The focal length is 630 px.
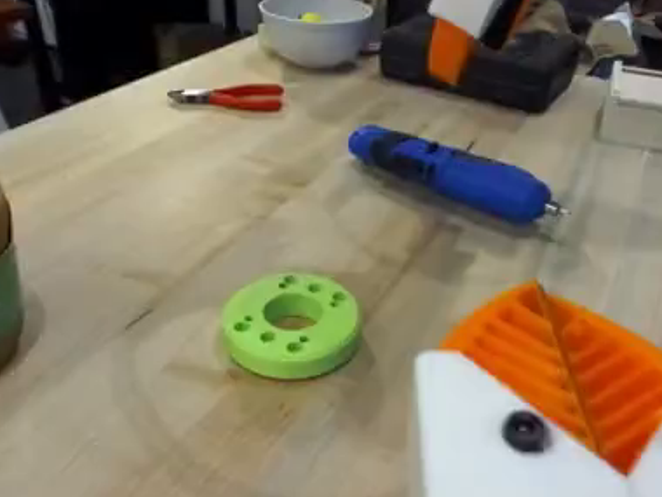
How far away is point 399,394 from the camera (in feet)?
1.246

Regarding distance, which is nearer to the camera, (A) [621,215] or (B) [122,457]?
(B) [122,457]

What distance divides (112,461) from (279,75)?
0.617 metres

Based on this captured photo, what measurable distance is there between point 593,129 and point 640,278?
0.304 meters

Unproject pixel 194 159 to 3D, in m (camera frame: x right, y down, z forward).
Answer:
(-0.133, -0.087, 0.642)

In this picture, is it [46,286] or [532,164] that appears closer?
[46,286]

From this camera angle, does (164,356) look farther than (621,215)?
No

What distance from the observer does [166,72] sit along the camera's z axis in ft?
2.789

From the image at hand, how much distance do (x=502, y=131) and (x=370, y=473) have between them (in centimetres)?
50.1

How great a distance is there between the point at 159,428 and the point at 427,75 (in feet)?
2.005

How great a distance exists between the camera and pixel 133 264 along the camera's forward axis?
0.490 meters

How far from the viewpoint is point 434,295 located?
46.2 cm

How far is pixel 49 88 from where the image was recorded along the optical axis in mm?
2659

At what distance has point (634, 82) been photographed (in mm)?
728

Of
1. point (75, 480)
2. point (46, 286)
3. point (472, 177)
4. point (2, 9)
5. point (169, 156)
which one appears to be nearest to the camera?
point (75, 480)

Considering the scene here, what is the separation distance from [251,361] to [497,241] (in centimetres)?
24.7

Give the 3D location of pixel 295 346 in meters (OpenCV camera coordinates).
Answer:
(-0.021, 0.060, 0.389)

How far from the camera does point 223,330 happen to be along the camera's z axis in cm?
40.2

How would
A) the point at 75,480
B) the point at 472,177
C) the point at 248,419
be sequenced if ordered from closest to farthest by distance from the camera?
1. the point at 75,480
2. the point at 248,419
3. the point at 472,177

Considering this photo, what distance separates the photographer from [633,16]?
166.5cm

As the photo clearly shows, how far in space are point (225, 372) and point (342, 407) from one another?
77 millimetres

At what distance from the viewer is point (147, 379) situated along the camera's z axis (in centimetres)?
38.9

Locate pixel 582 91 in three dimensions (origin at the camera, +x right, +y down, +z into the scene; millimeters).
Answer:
(345, -215, 854)
